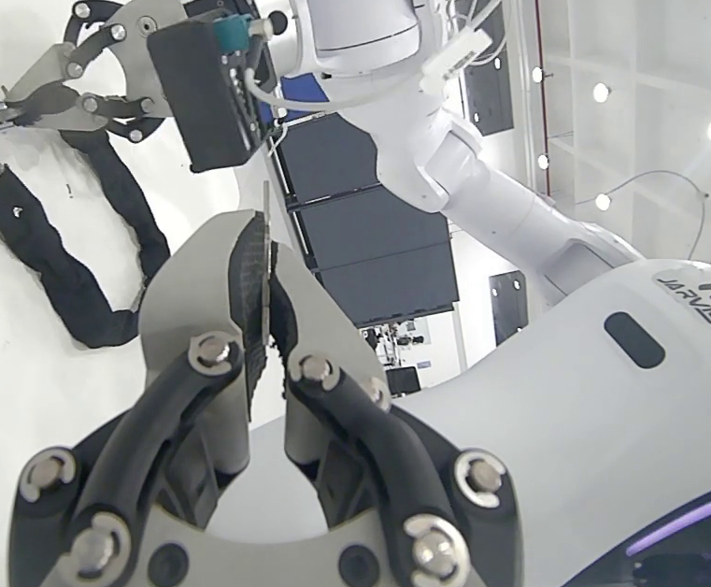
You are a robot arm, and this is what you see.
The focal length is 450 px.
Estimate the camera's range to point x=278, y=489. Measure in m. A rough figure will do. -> 0.47 m
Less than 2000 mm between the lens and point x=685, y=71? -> no
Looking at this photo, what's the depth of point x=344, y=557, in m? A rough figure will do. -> 0.06 m
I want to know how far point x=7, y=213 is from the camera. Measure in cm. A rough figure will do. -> 23 cm
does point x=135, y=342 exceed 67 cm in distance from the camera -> no
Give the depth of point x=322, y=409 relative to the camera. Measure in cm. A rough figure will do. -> 9 cm
